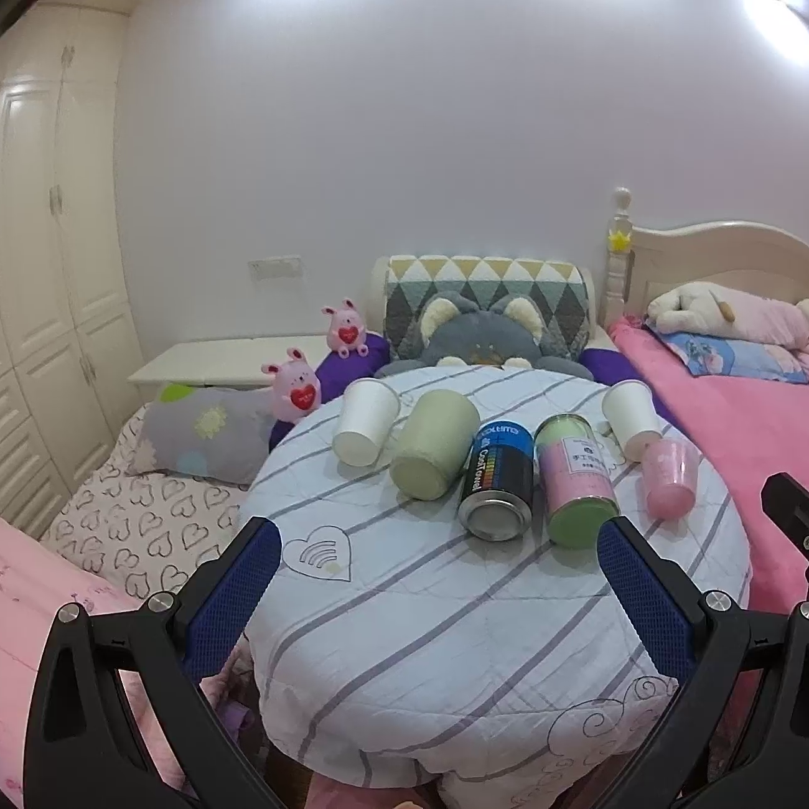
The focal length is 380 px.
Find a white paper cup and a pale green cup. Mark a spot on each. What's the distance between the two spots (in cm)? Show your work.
White paper cup: pixel (364, 424), depth ≈ 40.1 cm
Pale green cup: pixel (436, 444), depth ≈ 35.7 cm
Difference in the image plane ≈ 7.7 cm
Depth difference = 40.1 − 35.7 = 4.4 cm
Total distance = √(difference in the image plane² + depth difference²) = √(7.7² + 4.4²) = 8.9 cm
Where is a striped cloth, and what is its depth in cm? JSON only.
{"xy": [445, 623], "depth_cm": 25.2}
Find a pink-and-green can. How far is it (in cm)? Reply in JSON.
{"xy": [574, 481], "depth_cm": 30.4}
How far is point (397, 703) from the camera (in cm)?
19.8
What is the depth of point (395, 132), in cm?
104.2
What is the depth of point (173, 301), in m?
1.432
